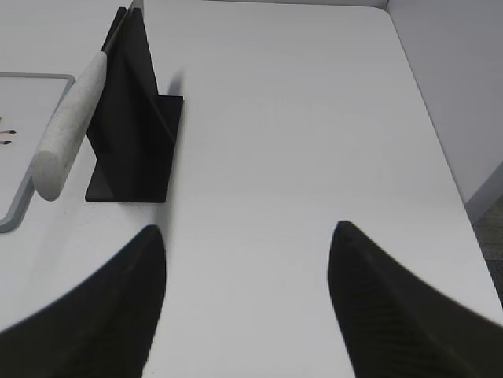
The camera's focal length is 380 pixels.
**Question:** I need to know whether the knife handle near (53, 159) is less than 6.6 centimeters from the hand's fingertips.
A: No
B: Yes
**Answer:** A

